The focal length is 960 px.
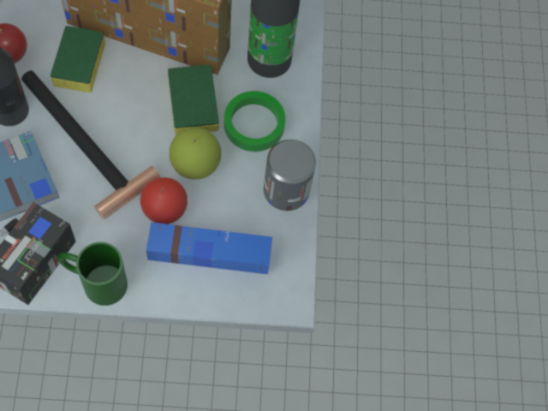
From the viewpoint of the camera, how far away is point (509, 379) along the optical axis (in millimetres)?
2296

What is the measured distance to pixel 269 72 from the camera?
1604mm

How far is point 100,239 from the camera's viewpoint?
1484 mm

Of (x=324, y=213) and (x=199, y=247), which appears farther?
(x=324, y=213)

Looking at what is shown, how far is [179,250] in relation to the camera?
4.730ft

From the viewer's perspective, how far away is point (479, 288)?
2386 mm

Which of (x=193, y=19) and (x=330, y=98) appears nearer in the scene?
(x=193, y=19)

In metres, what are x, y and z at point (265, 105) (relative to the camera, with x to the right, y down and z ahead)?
(-0.013, -0.165, 1.592)

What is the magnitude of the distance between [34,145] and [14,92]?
0.296 feet

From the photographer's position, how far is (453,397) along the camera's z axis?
2.27 meters

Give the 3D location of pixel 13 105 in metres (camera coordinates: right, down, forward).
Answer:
(-0.408, -0.156, 1.505)

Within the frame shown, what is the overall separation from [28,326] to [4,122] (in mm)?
858

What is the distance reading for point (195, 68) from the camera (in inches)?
62.41

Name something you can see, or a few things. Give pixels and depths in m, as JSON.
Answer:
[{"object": "sponge", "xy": [193, 98], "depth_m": 1.562}, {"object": "can", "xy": [288, 175], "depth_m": 1.426}]

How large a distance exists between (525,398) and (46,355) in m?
1.13

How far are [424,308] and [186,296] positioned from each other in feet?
3.40

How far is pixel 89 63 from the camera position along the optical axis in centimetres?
157.1

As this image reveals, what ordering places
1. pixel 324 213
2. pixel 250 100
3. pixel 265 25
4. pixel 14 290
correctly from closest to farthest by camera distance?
1. pixel 14 290
2. pixel 265 25
3. pixel 250 100
4. pixel 324 213
